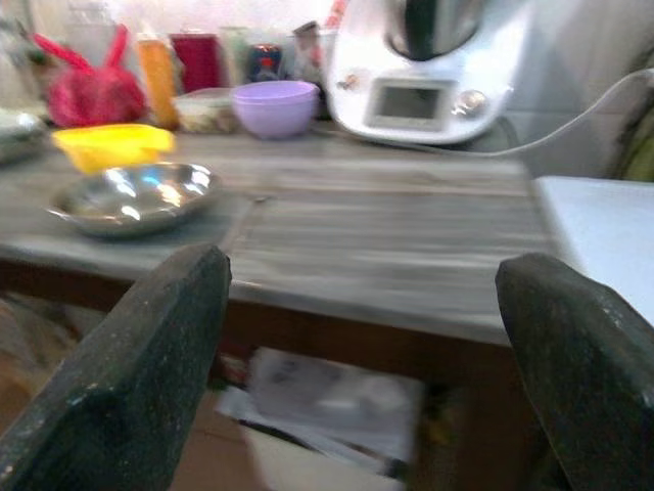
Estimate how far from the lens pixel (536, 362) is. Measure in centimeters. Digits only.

8.3

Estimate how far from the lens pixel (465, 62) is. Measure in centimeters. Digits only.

63.7

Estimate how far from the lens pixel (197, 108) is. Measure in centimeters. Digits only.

74.3

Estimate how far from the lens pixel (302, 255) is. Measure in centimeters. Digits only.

36.5

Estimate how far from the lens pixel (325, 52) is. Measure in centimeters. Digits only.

79.3

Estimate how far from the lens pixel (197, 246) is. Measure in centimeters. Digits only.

9.6

